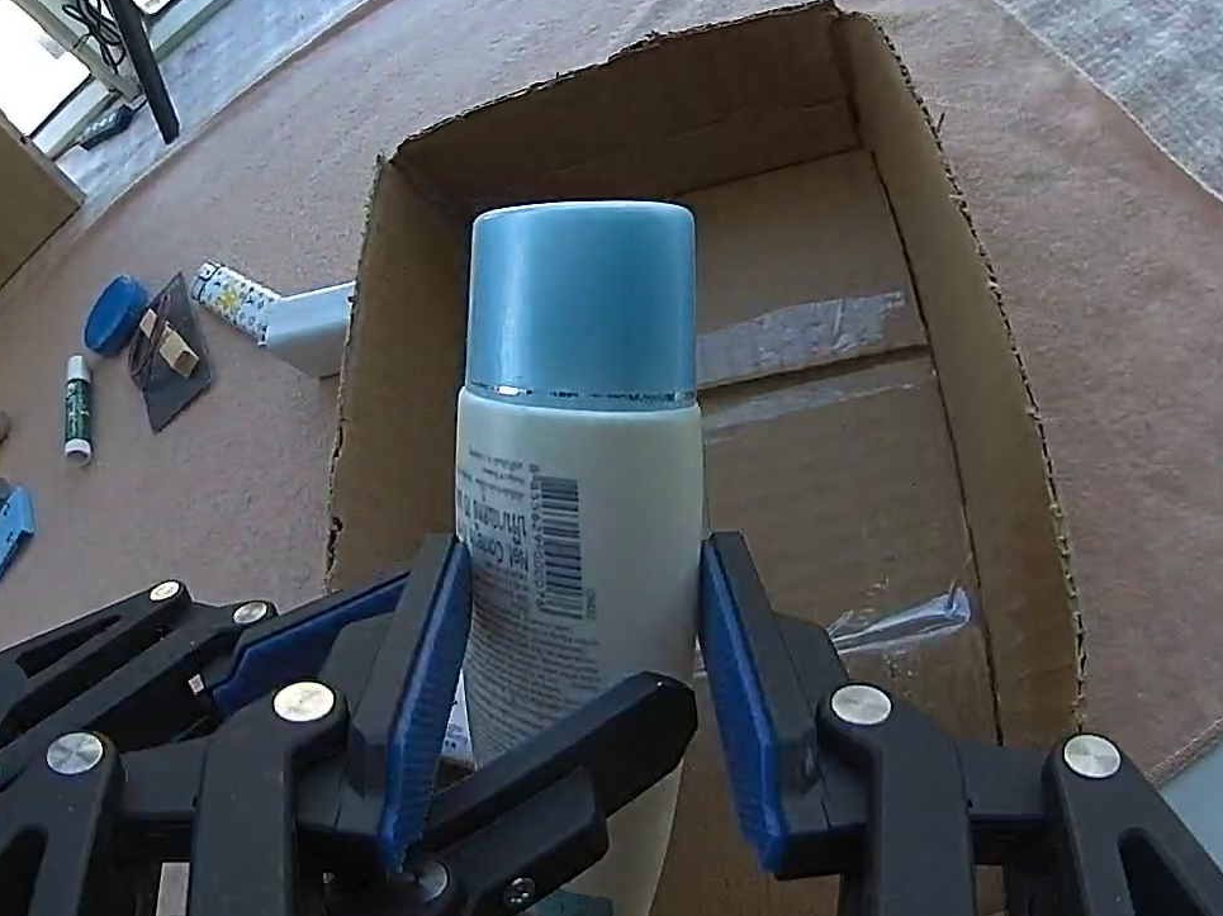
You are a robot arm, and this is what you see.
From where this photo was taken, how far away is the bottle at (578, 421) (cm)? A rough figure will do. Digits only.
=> 11
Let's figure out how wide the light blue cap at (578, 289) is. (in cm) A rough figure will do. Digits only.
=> 3
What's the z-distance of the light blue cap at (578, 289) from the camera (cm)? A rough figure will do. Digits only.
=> 11
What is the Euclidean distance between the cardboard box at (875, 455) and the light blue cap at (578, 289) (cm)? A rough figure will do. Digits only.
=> 14
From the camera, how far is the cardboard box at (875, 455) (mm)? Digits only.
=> 210
